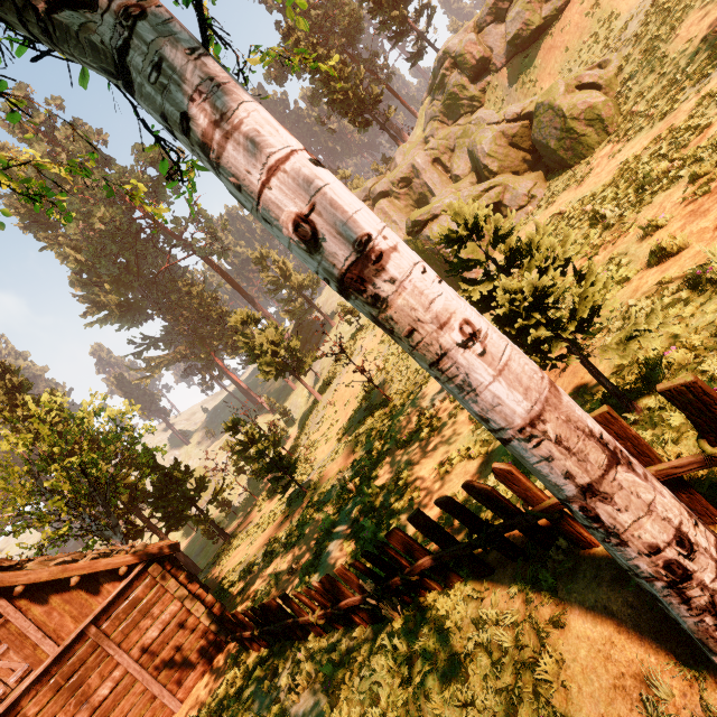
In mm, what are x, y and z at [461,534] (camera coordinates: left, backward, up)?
(-1841, -6438, -3168)

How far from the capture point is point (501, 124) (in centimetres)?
2031

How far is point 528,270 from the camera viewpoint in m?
4.36

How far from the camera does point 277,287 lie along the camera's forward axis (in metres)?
55.5

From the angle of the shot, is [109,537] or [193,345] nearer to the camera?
[109,537]

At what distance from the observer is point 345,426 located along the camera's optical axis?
23.0m

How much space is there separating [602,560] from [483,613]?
1.55m

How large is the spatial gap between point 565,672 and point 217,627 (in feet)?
38.0

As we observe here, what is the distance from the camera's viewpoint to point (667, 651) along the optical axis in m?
2.85

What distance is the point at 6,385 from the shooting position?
2838 centimetres

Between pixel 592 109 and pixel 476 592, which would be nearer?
pixel 476 592

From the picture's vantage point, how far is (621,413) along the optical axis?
194 inches

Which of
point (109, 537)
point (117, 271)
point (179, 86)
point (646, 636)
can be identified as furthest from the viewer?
point (117, 271)

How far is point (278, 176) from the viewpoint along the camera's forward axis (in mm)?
2039

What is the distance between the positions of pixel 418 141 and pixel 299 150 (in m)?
35.0

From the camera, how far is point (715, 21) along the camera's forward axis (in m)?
13.4

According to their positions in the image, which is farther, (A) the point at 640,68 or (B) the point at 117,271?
(B) the point at 117,271

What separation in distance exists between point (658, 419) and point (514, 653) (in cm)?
311

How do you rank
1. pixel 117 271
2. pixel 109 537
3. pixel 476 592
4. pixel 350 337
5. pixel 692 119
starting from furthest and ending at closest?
pixel 117 271, pixel 350 337, pixel 109 537, pixel 692 119, pixel 476 592

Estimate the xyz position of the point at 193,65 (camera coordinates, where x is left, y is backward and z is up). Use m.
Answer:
(0.93, -2.02, 1.65)

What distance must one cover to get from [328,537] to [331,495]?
11.0 ft

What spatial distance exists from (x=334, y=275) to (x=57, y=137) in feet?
257

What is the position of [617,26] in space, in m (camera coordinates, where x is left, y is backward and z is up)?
(-14.07, -19.45, 18.02)
